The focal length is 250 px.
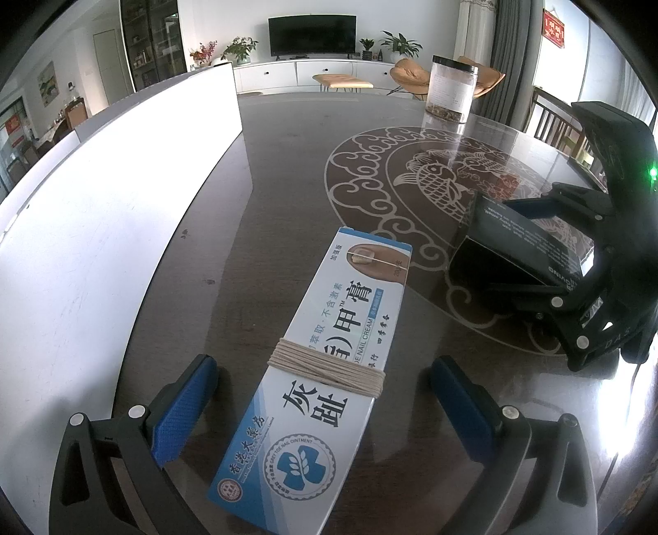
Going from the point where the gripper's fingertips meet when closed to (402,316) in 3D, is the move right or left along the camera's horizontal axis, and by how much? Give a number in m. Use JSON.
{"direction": "right", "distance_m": 0.042}

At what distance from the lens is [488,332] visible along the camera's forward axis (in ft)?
0.399

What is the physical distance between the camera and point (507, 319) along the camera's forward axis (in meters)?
0.125

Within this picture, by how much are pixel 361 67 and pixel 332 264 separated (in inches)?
112.85

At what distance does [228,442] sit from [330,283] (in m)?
0.088

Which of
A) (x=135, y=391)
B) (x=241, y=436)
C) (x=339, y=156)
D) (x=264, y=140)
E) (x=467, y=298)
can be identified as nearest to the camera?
(x=241, y=436)

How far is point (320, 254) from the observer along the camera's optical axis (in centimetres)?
15.3

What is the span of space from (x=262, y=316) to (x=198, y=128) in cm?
18.1

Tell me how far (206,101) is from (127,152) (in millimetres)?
121

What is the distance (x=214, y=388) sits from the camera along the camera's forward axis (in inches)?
4.03

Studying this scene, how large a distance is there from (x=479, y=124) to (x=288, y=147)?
1.295 ft

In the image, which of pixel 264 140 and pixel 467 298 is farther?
pixel 264 140

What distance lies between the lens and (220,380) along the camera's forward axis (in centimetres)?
11.0

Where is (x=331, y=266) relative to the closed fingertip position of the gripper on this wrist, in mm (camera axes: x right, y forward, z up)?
(4, -14, 42)

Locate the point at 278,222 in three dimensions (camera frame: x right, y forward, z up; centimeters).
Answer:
(-3.1, 17.0, 4.2)

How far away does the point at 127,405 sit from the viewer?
0.314ft

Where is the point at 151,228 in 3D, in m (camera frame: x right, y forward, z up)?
(-0.115, 0.138, 0.037)

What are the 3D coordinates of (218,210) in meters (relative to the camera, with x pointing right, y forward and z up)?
(-0.083, 0.181, 0.057)

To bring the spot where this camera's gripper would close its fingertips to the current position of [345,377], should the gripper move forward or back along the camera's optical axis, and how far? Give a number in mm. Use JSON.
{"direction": "back", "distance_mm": 45}

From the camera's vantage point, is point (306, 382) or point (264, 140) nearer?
point (306, 382)

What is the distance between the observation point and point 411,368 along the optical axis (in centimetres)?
11.3

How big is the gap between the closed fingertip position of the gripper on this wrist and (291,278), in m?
0.043

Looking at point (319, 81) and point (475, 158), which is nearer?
point (475, 158)

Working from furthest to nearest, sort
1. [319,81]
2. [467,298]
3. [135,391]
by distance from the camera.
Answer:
[319,81] → [467,298] → [135,391]

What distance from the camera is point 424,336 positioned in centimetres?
12.3

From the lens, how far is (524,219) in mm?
131
